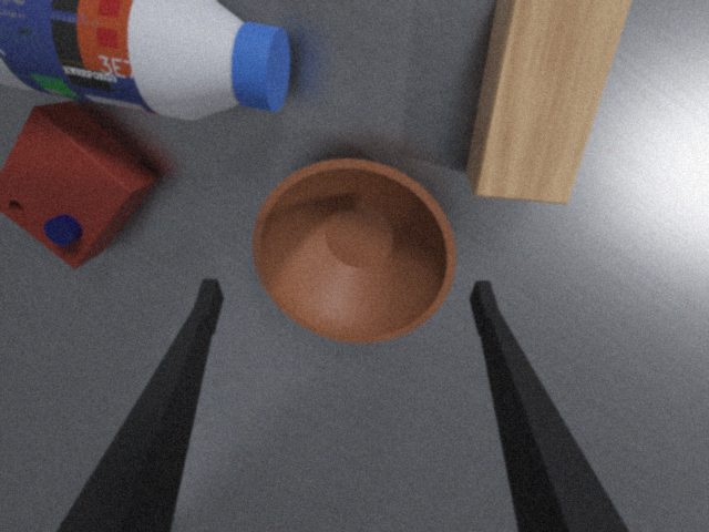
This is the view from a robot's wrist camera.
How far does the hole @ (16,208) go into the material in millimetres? 5 millimetres
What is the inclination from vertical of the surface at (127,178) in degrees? 1°
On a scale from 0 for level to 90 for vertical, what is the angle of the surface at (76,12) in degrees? 21°
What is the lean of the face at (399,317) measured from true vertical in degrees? 32°
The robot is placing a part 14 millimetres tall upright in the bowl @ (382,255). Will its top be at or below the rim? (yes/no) Yes
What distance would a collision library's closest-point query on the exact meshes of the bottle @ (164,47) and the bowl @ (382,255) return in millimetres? 24 millimetres
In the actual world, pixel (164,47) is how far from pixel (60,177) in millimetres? 102 millimetres
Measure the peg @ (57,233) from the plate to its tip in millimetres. 8 millimetres
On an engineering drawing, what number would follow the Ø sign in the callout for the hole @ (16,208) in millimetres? 8 millimetres
